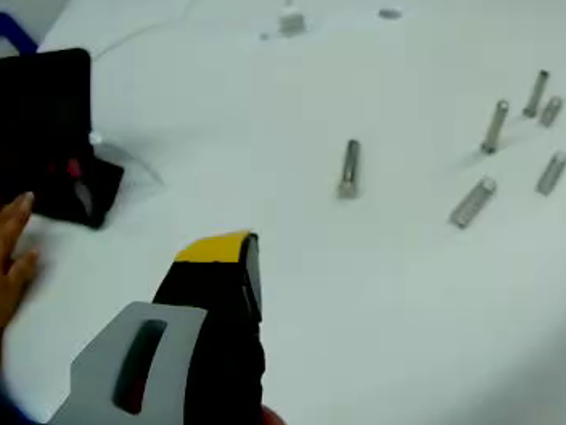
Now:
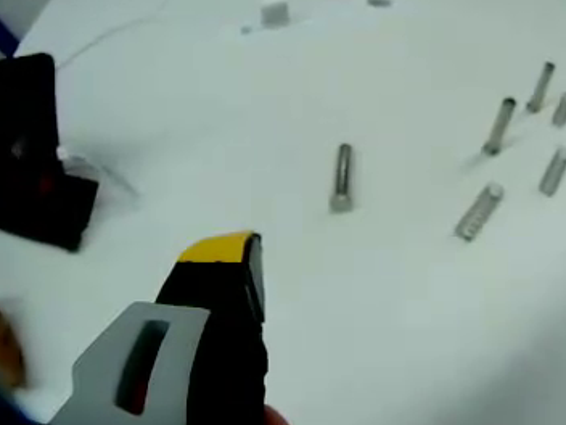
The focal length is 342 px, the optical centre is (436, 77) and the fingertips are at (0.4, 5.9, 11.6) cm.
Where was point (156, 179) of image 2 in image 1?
[176, 167]
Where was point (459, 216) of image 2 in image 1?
[454, 205]
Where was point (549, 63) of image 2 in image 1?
[543, 71]
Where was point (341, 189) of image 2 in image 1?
[348, 178]
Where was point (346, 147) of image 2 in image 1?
[353, 143]
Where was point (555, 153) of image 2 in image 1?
[553, 156]
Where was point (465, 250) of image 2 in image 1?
[459, 237]
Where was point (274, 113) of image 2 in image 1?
[287, 112]
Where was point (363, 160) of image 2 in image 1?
[368, 154]
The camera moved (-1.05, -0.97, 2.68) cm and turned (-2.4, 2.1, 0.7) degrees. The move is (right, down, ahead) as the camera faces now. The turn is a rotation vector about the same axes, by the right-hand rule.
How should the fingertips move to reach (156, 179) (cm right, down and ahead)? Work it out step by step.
Same point in image 1: (176, 167)
Lens distortion: too large to triangulate
Depth by eye: about 20.1 cm
Right of the camera: about -22.9 cm
Down from the camera: about 8.4 cm
Offset = (right, down, depth) - fingertips = (-22.9, 8.4, 20.1) - (0.4, 5.9, 11.6) = (-23.3, 2.5, 8.5) cm
Between the fingers? no
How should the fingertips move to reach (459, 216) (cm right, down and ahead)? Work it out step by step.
Same point in image 1: (454, 205)
Lens distortion: small
With the camera's turn undone = (454, 205) rotated by (2.4, -2.1, -0.7) degrees = (443, 189)
Shift in y = 189 - 216 = -27 px
Pixels from centre = 189 - 77 = 112 px
Depth = (focal length * move down - pixels from centre * move ahead) / shift = (342 * (-0.97) - 112 * 2.68) / (-27) = (-331.74 - 300.16) / (-27) = -631.9 / (-27) = 23.4 cm
Right of the camera: about 1.6 cm
Down from the camera: about 10.1 cm
Offset = (right, down, depth) - fingertips = (1.6, 10.1, 23.4) - (0.4, 5.9, 11.6) = (1.2, 4.2, 11.8) cm
Between the fingers? no
